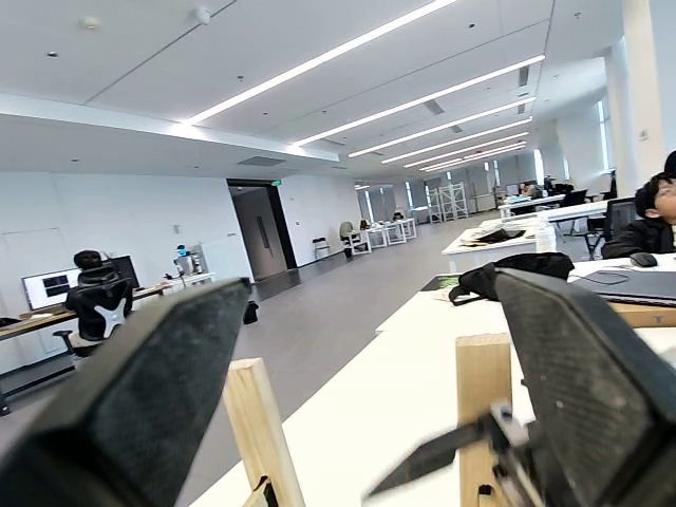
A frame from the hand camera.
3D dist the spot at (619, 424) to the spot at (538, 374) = 0.022 m.
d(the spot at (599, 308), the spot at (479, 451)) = 0.212 m.
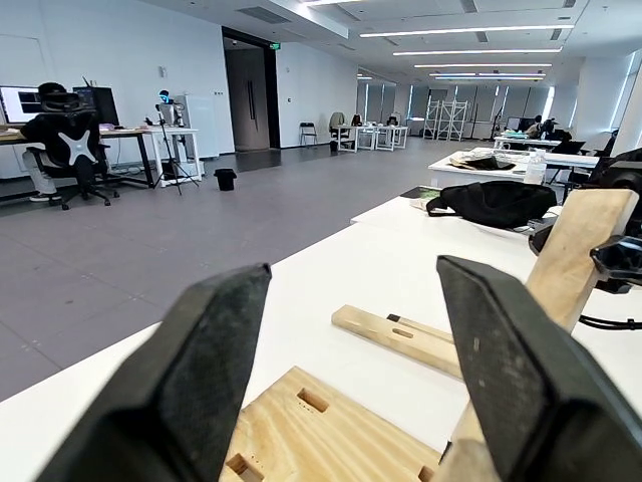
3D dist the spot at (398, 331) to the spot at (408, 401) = 0.098 m.
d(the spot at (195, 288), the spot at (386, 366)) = 0.347 m.
